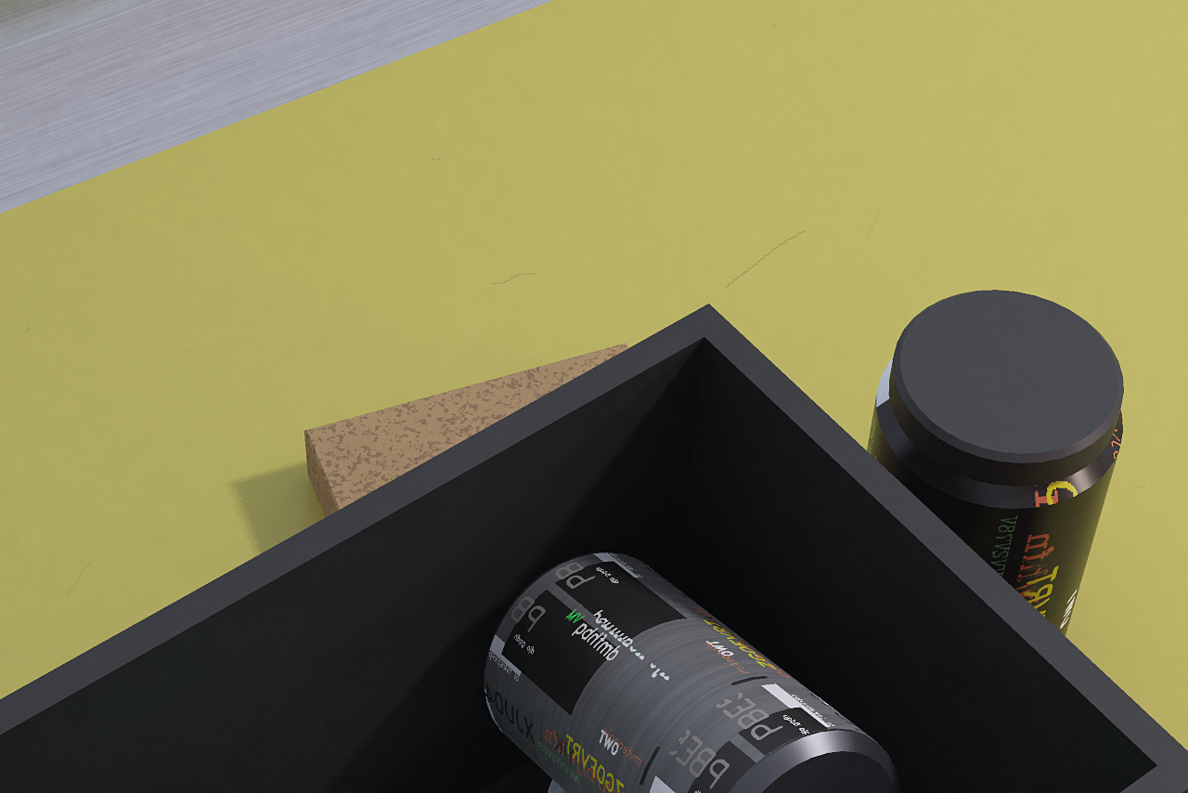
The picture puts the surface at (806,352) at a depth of 38 inches.
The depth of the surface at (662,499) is 31 inches.
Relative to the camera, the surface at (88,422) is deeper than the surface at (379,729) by 7 inches.
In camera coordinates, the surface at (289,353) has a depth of 38 inches.
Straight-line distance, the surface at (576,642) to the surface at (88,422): 11 inches.
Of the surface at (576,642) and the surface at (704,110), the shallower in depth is the surface at (576,642).
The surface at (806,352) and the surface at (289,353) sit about 8 inches from each other.
